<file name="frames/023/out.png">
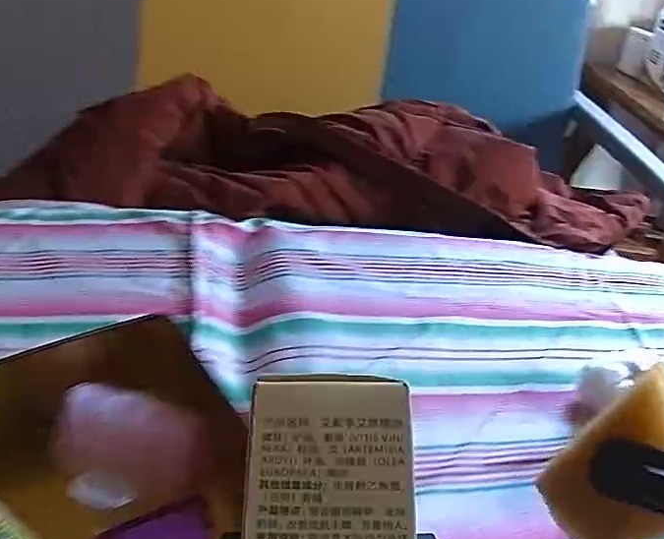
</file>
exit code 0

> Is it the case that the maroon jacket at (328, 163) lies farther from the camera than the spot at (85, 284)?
Yep
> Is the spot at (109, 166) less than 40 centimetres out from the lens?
Nope
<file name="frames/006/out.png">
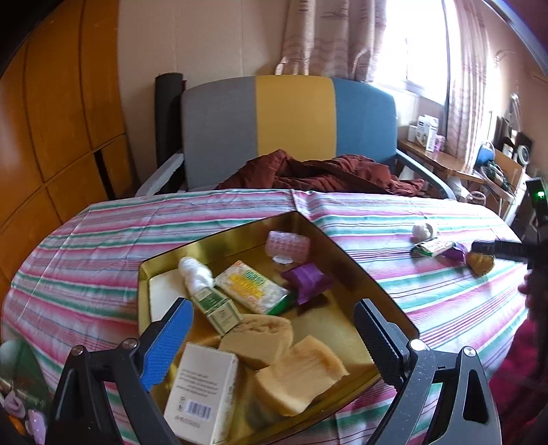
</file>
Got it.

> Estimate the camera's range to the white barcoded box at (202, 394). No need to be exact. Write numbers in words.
Fourteen centimetres
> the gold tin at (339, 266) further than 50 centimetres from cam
Nope
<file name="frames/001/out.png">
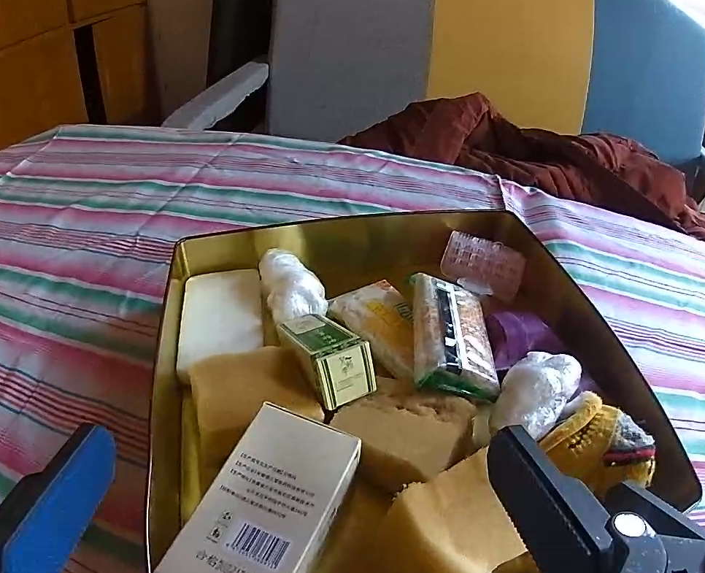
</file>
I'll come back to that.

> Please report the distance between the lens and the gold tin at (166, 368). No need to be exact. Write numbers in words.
Twenty-four centimetres
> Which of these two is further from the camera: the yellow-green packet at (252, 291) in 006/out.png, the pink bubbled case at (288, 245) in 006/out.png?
The pink bubbled case
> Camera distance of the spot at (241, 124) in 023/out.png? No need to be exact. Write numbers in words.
Sixty centimetres
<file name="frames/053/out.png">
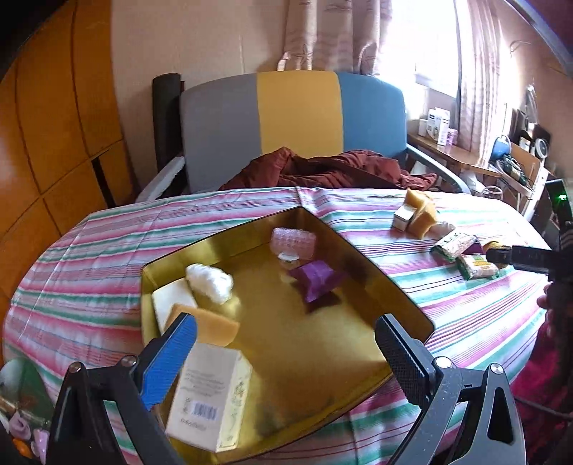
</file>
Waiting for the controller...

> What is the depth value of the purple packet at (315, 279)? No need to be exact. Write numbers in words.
Twenty-seven centimetres
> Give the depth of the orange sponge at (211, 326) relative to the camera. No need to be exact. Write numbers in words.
Twenty centimetres
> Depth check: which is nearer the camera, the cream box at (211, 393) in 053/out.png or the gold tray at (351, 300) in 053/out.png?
The cream box
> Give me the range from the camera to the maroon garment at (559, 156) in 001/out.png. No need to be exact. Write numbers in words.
Sixty-one centimetres
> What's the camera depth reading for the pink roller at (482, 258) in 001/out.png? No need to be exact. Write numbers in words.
Thirty-four centimetres
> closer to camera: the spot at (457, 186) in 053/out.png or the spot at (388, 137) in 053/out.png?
The spot at (457, 186) in 053/out.png
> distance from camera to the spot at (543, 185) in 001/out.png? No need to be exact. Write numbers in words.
Fifty-eight centimetres
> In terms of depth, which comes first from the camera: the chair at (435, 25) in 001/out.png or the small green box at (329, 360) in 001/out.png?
The small green box
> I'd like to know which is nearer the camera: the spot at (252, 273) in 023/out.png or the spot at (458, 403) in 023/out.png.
The spot at (458, 403) in 023/out.png
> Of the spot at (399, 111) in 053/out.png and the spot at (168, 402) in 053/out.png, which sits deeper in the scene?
The spot at (399, 111) in 053/out.png
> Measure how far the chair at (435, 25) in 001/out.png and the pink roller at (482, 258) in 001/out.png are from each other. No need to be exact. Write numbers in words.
Seventy-eight centimetres
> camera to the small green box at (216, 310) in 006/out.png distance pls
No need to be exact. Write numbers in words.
Twenty-one centimetres
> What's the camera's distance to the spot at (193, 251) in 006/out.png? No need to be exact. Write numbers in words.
Thirty-one centimetres
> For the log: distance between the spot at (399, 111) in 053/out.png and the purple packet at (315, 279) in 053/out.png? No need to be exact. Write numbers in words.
One hundred eleven centimetres
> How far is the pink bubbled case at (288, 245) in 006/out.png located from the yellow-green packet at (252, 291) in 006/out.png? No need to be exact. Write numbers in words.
Nine centimetres
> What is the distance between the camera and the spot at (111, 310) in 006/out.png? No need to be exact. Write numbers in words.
Twenty-six centimetres
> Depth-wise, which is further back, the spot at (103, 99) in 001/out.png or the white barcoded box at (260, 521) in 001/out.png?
The spot at (103, 99) in 001/out.png
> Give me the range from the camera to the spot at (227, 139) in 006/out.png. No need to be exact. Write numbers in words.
Ninety-one centimetres
